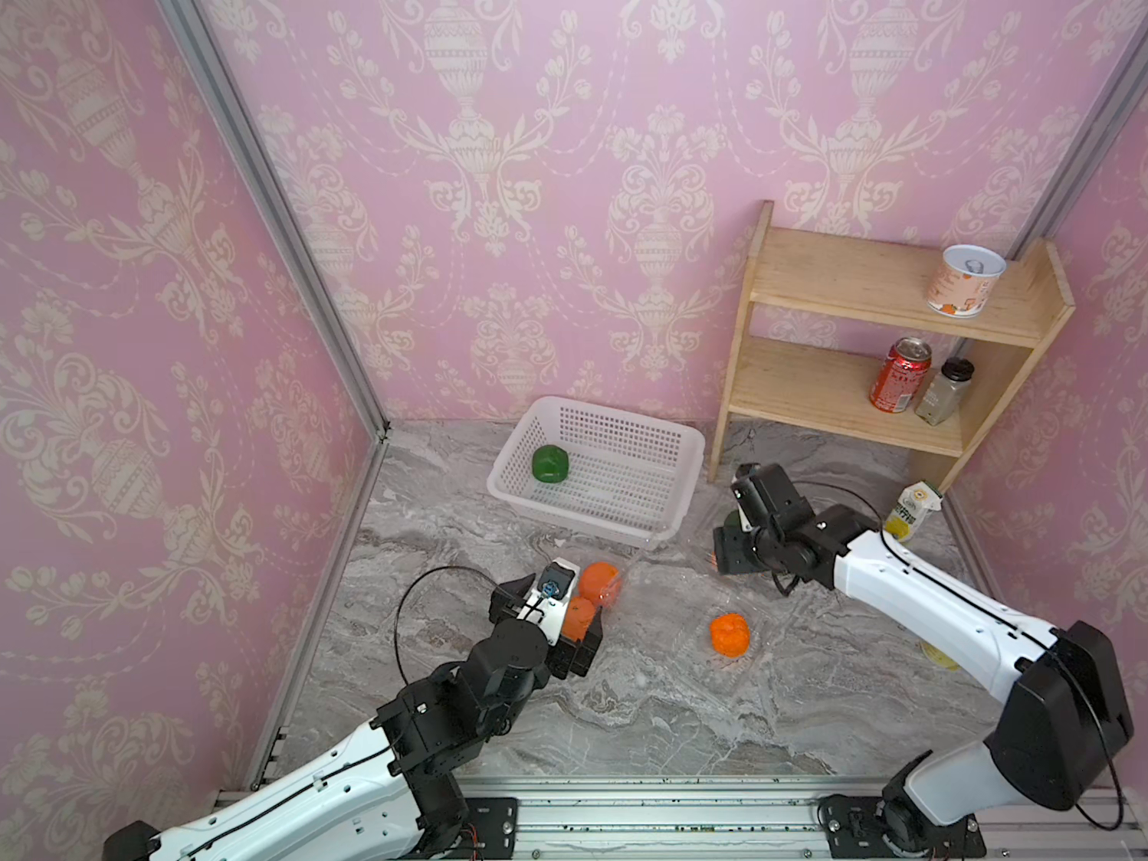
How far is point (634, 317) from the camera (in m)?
1.061
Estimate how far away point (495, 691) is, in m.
0.539
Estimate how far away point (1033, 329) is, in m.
0.743
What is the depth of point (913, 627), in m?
0.524
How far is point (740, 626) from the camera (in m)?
0.888
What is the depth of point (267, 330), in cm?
90.2
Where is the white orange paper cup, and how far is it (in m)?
(963, 286), 0.724 m
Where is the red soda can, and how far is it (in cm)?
(897, 379), 88.5 cm
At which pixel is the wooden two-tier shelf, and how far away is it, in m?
(883, 287), 0.802 m
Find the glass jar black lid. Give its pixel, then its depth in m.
(940, 406), 0.898 m
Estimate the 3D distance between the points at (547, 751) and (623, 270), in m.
0.779
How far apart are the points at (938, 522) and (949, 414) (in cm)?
24.9
